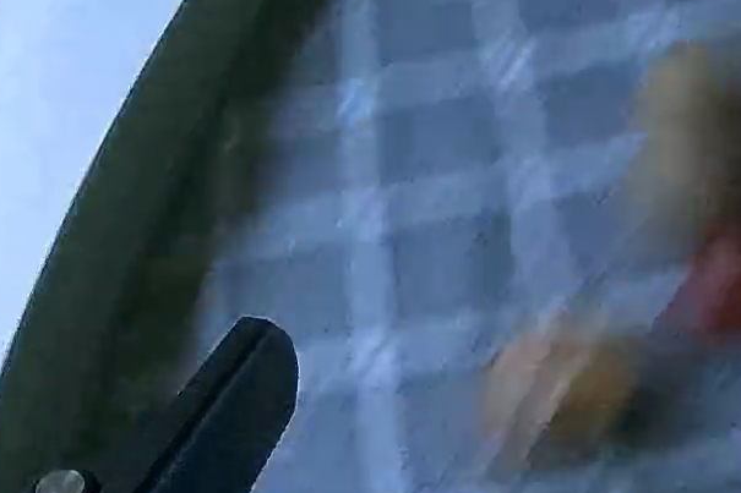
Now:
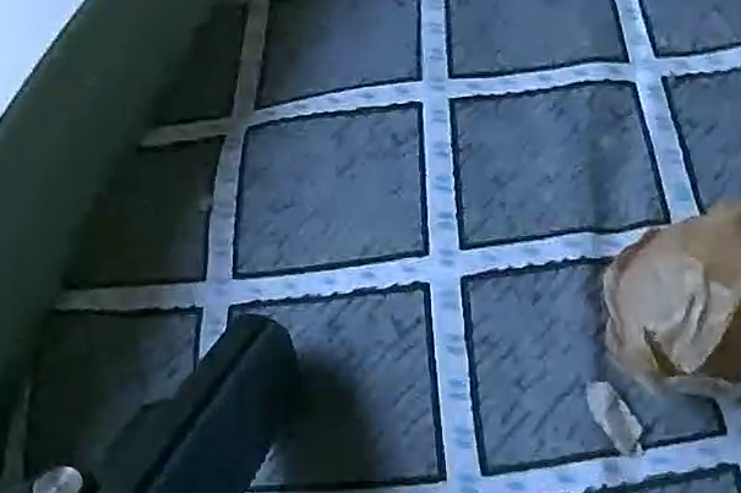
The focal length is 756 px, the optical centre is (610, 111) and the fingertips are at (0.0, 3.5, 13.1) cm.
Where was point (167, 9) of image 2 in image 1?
[151, 158]
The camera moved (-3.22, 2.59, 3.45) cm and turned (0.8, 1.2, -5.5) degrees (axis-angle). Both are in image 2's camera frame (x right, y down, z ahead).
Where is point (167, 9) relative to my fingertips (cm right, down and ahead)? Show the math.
Same point in image 1: (151, 158)
Lens distortion: too large to triangulate
Depth by eye: about 13.9 cm
Right of the camera: about -9.4 cm
Down from the camera: about -2.2 cm
Offset = (right, down, depth) - fingertips = (-9.4, -2.2, 13.9) - (0.0, 3.5, 13.1) = (-9.4, -5.7, 0.8) cm
Between the fingers? no
